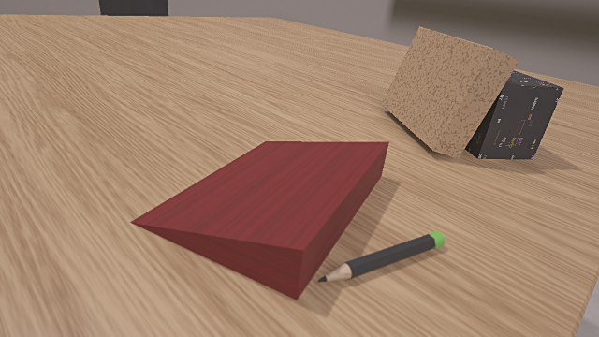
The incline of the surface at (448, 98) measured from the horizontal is 74 degrees.
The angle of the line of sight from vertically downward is 63 degrees.
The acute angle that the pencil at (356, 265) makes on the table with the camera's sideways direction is 29 degrees.
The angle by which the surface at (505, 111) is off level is 90 degrees.
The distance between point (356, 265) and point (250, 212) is 2.5 inches.
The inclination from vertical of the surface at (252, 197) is 74 degrees.
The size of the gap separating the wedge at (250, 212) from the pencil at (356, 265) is 0.2 inches.
